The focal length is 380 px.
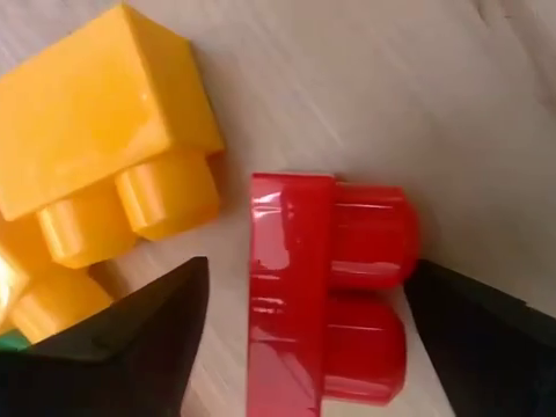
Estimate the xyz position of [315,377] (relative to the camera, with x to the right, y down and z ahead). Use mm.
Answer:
(9, 40, 88)

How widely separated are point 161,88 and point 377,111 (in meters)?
0.058

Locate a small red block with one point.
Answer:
[323,294]

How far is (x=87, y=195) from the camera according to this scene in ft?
0.345

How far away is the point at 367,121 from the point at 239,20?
50 mm

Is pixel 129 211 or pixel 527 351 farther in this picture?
pixel 129 211

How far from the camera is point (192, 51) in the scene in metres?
0.119

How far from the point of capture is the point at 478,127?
0.098 m

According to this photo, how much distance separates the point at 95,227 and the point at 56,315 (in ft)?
0.118

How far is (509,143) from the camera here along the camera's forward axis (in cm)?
9.7

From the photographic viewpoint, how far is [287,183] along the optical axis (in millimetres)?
86

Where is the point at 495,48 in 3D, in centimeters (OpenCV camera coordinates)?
(5.6, -4.1, 9.5)

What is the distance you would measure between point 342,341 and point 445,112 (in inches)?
2.58

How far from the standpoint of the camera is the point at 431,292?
0.095 m

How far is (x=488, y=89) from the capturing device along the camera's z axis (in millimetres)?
97

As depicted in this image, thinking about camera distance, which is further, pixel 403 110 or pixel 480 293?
pixel 403 110

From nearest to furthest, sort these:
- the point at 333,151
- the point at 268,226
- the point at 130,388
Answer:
the point at 130,388, the point at 268,226, the point at 333,151

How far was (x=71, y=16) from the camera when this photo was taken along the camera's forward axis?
131mm
